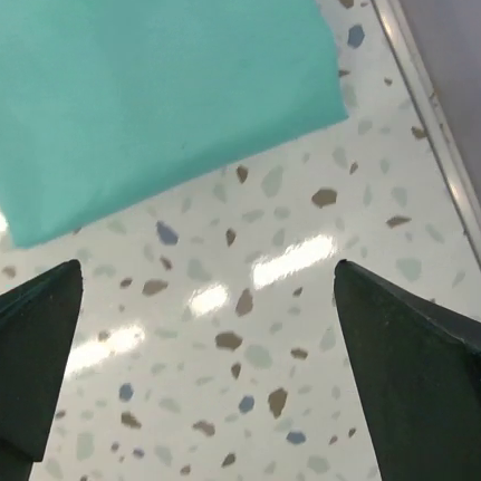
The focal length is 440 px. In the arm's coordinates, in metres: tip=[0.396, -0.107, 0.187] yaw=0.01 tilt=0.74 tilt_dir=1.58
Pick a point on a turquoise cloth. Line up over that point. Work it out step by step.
Turquoise cloth: at (98, 74)
Going straight down, the gripper lands at: (210, 211)
Error right in the image ~ -0.075 m
Error up in the image ~ 0.096 m
Image right, in the arm's axes = (cos(yaw), sin(yaw)) = (cos(0.01), sin(0.01)) = (1.000, 0.010)
Image up, in the arm's axes = (-sin(yaw), cos(yaw)) = (-0.010, 1.000)
Move = error right * image right + error up * image up = -0.075 * (1.000, 0.010) + 0.096 * (-0.010, 1.000) = (-0.076, 0.095) m
New position = tip + move = (0.396, -0.107) + (-0.076, 0.095) = (0.320, -0.012) m
Length of the move = sqrt((-0.076)**2 + 0.095**2) = 0.122 m
Lined up before moving (within 0.02 m)? 0.122 >= 0.02, so no
